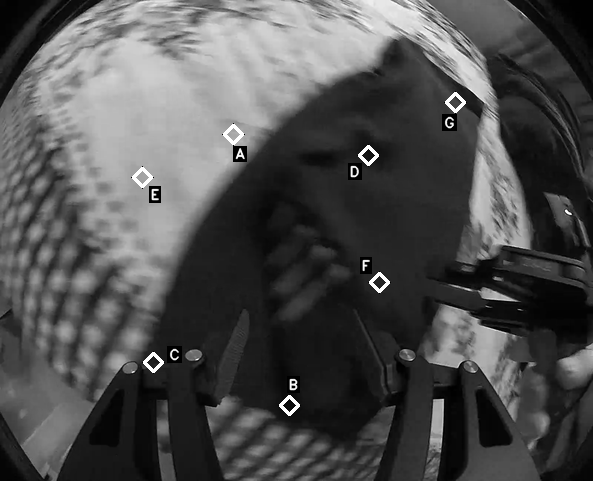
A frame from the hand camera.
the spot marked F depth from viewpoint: 18.8 cm
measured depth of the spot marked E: 12.5 cm
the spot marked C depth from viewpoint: 12.2 cm
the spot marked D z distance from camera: 19.4 cm
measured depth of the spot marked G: 28.0 cm
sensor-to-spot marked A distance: 14.9 cm
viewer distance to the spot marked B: 15.4 cm
